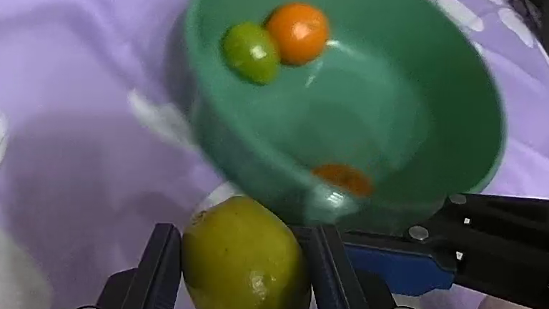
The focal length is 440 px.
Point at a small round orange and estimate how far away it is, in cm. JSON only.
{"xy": [298, 33], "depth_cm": 30.5}
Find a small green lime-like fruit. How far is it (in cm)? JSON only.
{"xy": [251, 52], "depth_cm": 29.4}
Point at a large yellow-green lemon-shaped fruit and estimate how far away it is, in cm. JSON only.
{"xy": [246, 276], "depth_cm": 10.5}
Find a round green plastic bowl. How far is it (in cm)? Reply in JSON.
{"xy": [454, 97], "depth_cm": 29.4}
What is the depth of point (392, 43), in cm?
33.2
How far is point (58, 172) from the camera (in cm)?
21.5
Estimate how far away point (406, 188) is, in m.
0.281
